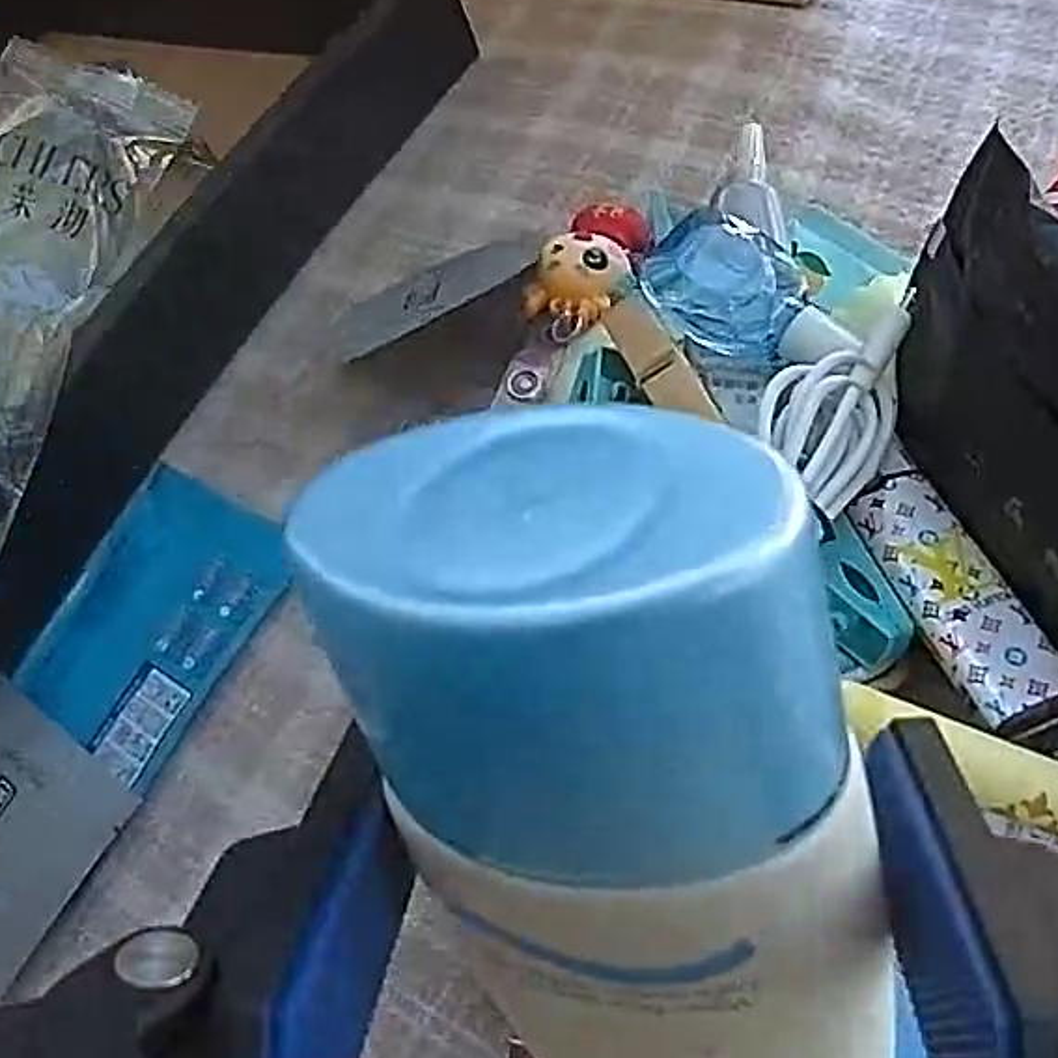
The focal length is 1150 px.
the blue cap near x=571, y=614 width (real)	4 centimetres
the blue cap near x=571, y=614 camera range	8 centimetres
